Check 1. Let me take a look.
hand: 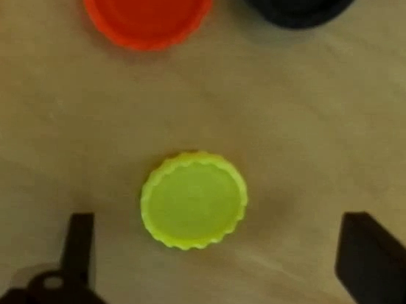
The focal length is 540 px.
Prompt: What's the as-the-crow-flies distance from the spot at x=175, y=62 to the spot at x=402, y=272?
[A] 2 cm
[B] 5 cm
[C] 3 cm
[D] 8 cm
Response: D

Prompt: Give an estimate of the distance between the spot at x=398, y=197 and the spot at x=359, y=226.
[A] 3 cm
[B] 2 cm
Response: A

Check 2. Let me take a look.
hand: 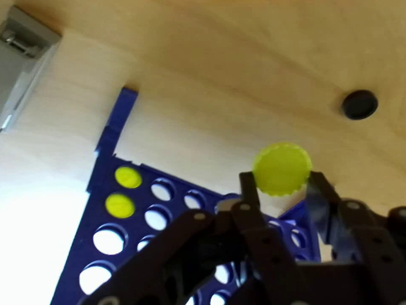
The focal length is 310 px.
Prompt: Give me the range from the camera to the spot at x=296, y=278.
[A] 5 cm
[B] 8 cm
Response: B

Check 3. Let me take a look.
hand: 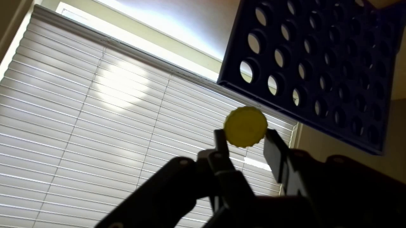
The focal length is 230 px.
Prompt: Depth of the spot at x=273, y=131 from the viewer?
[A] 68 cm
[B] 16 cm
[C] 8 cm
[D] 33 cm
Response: B

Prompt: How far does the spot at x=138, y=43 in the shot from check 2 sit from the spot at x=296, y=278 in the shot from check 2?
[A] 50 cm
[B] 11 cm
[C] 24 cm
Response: C

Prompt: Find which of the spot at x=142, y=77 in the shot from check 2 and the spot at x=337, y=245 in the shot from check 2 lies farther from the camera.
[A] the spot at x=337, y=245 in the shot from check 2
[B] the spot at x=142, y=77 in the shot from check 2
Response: B

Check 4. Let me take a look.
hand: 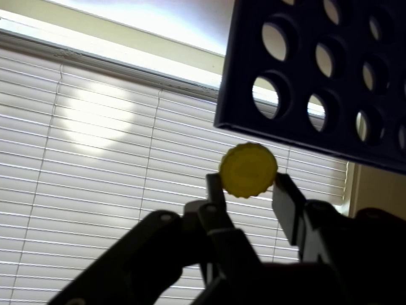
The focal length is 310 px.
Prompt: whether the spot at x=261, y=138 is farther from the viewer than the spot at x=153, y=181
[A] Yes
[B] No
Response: B

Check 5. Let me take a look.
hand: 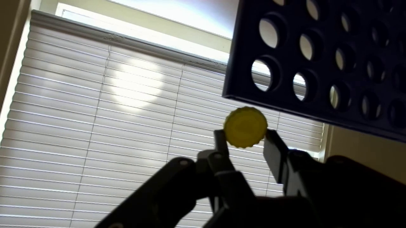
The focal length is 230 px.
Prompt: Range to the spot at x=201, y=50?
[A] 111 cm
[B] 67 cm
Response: B

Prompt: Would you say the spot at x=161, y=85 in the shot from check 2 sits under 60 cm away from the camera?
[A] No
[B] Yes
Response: B

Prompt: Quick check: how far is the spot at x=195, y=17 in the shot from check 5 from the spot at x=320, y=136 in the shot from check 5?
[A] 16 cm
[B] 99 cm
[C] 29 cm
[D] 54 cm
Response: D

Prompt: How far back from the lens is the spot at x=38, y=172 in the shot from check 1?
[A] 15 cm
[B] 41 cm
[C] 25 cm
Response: A

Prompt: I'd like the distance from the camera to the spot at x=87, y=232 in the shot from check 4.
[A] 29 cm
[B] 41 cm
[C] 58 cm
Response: C

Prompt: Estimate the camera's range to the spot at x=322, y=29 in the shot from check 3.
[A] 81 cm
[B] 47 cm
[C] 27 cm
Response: C

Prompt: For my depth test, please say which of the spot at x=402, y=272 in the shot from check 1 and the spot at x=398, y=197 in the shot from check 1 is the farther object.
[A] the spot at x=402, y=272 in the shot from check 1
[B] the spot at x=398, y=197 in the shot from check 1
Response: B

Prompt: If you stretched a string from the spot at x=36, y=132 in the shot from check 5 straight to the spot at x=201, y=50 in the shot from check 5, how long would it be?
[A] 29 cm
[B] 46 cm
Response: B

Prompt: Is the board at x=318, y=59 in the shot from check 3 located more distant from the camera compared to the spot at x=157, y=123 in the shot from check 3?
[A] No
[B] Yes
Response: A

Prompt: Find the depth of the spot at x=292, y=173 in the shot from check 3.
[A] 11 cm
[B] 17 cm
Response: A

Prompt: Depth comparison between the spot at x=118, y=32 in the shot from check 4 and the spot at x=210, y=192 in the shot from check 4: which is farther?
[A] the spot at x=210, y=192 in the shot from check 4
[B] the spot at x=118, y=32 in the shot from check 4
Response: B

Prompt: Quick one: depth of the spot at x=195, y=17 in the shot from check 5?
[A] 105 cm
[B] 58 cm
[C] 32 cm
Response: B

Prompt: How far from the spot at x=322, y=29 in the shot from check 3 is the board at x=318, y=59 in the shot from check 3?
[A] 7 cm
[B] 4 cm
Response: B

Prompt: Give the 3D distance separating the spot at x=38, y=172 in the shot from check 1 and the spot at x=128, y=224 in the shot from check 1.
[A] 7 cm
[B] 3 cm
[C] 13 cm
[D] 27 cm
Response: B

